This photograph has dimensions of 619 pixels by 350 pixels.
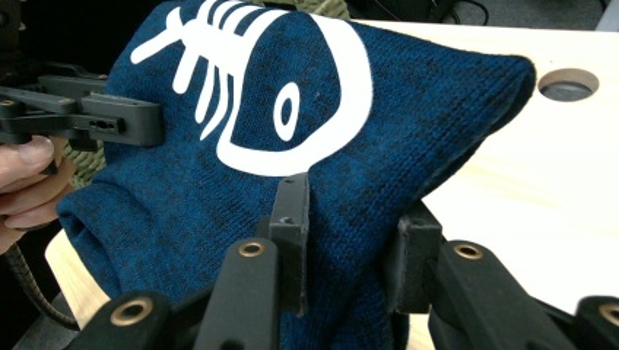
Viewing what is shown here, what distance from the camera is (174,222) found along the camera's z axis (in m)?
0.155

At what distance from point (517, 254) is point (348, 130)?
243mm

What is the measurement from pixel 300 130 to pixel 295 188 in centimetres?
3.2

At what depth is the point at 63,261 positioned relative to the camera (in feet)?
1.625

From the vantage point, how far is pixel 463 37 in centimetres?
42.1

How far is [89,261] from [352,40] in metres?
0.177

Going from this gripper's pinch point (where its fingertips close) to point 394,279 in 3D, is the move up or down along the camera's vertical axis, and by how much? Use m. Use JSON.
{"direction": "down", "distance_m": 0.020}

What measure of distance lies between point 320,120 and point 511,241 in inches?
9.60

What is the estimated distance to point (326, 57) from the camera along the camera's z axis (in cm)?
10.9

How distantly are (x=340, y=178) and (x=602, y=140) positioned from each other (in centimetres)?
32.2

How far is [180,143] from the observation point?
0.575 feet

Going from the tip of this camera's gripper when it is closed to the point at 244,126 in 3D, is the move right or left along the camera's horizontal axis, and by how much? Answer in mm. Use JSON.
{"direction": "left", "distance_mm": 38}

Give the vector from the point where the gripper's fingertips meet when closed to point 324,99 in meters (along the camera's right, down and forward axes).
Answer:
(-0.004, -0.032, -0.006)

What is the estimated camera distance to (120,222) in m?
0.170

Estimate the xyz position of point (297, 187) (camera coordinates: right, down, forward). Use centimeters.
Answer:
(-0.3, 0.4, 9.0)

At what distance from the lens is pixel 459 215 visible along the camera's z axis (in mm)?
295

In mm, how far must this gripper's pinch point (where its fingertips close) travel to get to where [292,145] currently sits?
23

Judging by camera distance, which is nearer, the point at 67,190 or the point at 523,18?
the point at 67,190

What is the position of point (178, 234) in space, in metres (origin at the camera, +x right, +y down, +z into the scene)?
(-0.061, 0.028, 0.149)

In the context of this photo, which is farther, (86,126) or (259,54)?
(86,126)

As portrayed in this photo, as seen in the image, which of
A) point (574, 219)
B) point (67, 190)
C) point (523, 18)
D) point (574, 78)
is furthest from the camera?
point (523, 18)

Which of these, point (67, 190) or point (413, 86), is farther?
point (67, 190)

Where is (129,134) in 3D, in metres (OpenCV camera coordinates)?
(-0.100, -0.022, 0.176)

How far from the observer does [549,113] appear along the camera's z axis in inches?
12.48

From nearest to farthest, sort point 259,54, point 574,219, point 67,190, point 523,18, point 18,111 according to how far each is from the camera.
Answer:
point 259,54 < point 18,111 < point 67,190 < point 574,219 < point 523,18

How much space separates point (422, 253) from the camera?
74 mm
